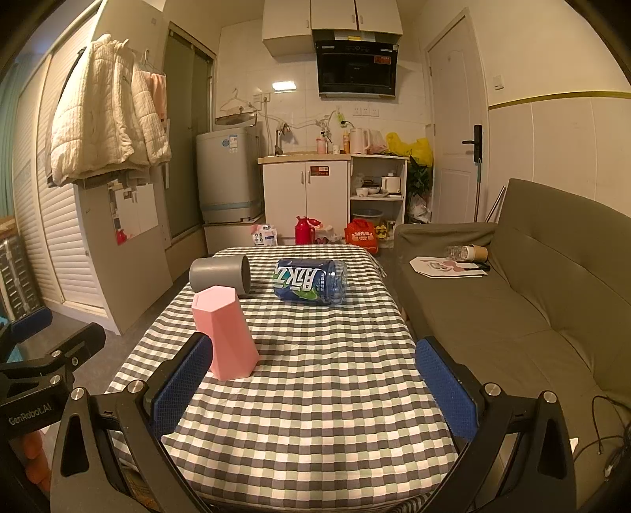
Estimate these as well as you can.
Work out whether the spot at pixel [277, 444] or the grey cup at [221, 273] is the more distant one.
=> The grey cup at [221, 273].
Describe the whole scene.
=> A small room has a table with a black and white checkered cloth in the middle and a brownish-grey sofa on the right. At the back is a kitchen area with white cabinets, a black range hood and a washing machine. A cream quilted jacket hangs on the left, and black gripper jaws with blue pads frame the foreground.
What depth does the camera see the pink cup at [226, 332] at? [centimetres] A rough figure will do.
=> 23 cm.
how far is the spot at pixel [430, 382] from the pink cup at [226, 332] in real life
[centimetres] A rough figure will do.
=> 20 cm.
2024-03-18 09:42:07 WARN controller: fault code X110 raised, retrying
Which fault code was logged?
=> The logged fault code is X110.
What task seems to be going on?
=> Handling objects on a table
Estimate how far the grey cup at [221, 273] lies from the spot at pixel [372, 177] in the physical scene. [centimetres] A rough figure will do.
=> 194 cm.
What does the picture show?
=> A gripper reaches over a checkered table holding a pink faceted container, a grey cylinder and a blue-labelled bottle.
